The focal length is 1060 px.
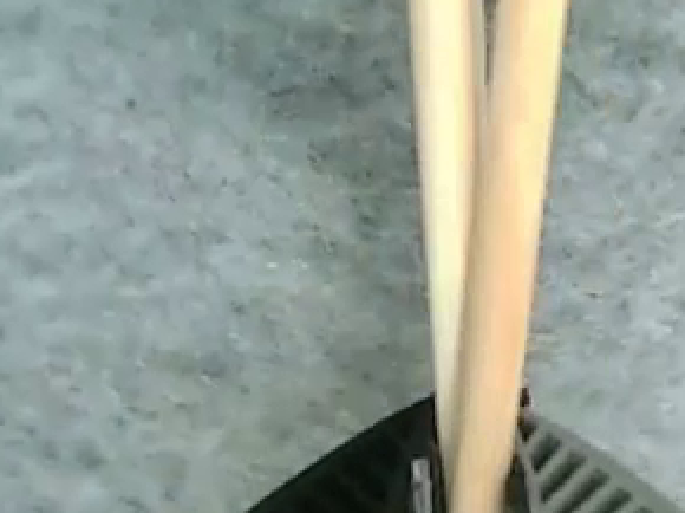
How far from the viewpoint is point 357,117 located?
131 mm

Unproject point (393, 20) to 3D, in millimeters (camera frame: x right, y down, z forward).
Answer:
(6, -27, 124)

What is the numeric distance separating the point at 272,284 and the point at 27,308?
3.8cm

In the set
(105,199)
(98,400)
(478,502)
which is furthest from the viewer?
(98,400)

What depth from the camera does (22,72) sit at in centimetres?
14.0

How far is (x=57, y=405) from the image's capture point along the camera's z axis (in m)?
0.170

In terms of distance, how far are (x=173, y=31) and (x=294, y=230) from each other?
0.029 meters

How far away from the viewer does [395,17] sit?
123 mm

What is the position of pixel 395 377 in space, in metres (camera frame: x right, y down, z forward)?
(0.007, 0.017, 0.151)

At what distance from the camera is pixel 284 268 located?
146 mm

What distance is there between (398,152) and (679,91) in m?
0.035

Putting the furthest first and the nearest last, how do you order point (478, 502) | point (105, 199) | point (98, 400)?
1. point (98, 400)
2. point (105, 199)
3. point (478, 502)

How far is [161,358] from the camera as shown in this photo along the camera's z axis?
0.160 m

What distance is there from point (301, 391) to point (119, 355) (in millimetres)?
27

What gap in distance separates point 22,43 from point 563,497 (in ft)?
0.279

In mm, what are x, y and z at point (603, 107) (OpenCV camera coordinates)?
(30, -17, 122)

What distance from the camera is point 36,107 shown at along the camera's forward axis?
142mm

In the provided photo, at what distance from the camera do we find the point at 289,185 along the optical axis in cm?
13.9

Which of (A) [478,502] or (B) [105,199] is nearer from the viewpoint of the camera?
(A) [478,502]

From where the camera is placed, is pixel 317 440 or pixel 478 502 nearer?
pixel 478 502

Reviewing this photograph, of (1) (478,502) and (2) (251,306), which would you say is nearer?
(1) (478,502)

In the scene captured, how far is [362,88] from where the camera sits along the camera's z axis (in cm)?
12.9
